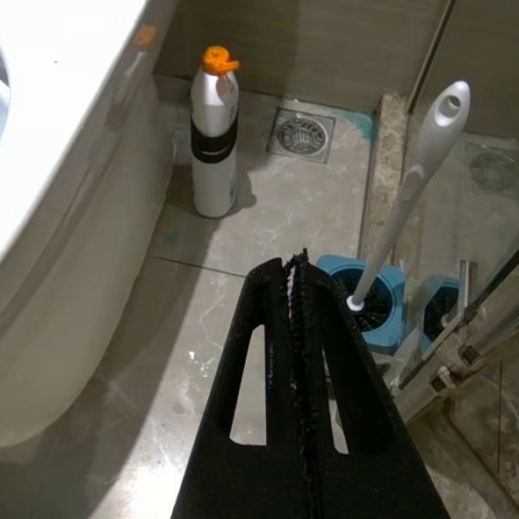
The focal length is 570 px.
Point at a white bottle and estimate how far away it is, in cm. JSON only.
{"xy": [215, 80], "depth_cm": 63.4}
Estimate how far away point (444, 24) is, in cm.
74.0
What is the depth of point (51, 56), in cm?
42.4
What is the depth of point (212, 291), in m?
0.792
